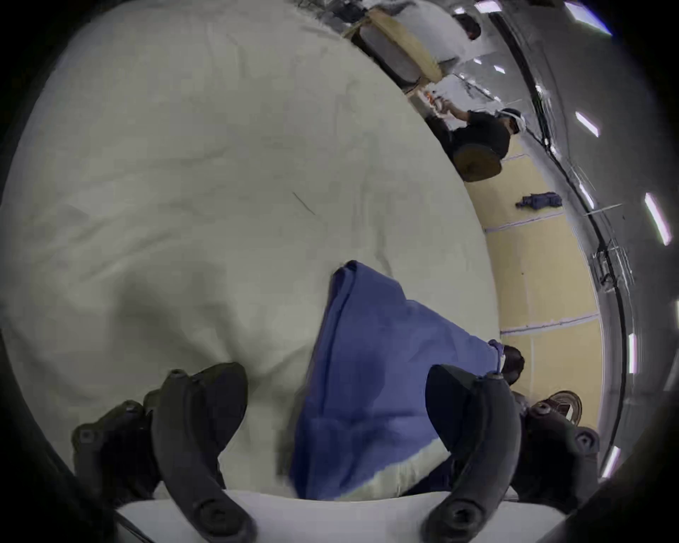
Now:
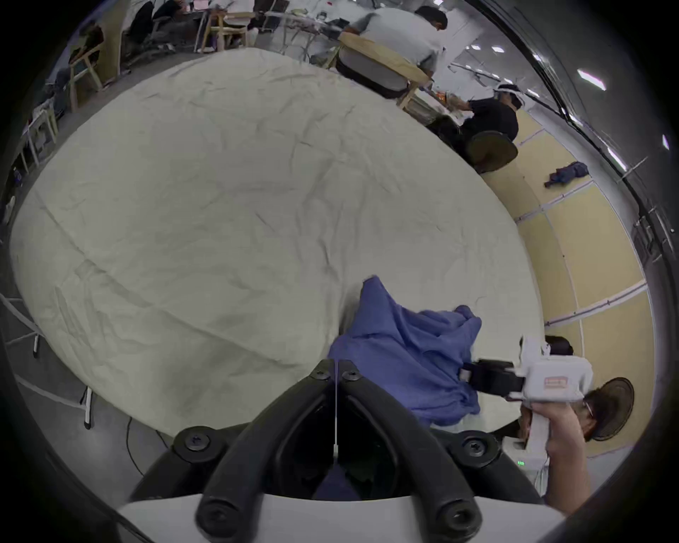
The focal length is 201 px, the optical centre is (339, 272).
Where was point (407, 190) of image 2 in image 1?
[435, 195]
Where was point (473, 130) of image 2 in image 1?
[461, 139]
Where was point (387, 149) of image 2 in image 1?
[414, 140]
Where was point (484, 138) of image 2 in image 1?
[473, 150]
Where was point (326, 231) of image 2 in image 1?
[388, 243]
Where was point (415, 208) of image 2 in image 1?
[442, 218]
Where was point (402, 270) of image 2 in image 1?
[442, 297]
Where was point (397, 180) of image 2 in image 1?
[427, 181]
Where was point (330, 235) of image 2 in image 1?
[392, 250]
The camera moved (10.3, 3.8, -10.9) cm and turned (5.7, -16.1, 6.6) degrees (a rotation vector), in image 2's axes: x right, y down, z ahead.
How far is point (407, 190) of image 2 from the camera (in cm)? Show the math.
Match in image 1: (435, 195)
Lens distortion: too large to triangulate
Estimated depth ≈ 39.4 cm
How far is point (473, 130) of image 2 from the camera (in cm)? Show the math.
Match in image 1: (461, 139)
Lens distortion: too large to triangulate
Estimated depth ≈ 101.5 cm
